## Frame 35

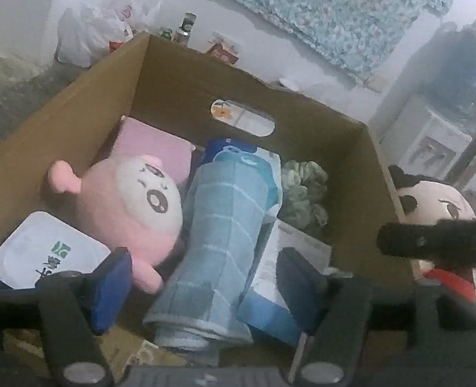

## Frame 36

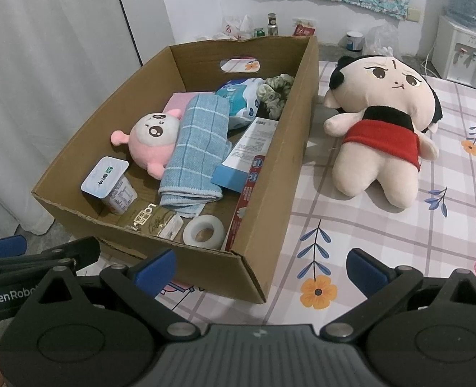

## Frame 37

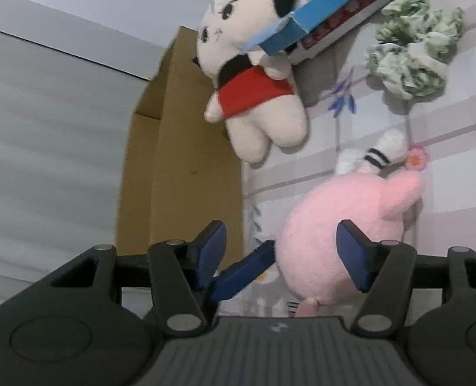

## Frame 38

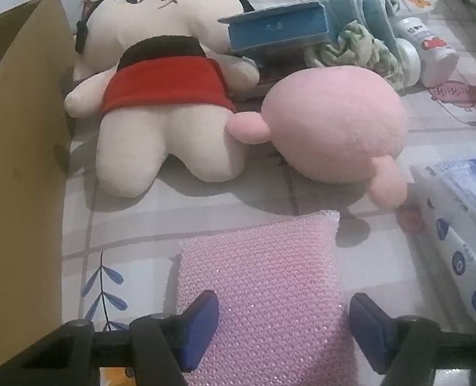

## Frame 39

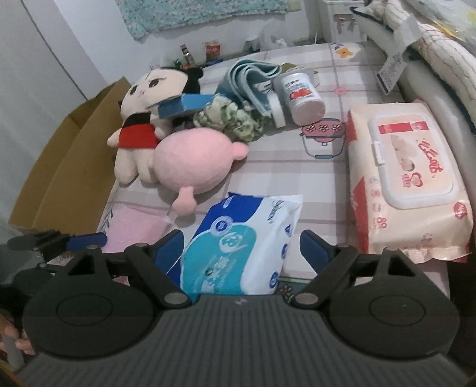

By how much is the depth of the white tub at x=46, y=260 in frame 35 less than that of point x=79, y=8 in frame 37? 38.9 inches
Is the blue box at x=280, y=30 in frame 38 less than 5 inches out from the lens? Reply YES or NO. NO
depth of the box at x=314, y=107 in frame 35 17.8 inches
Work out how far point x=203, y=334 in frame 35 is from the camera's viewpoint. 10.6 inches
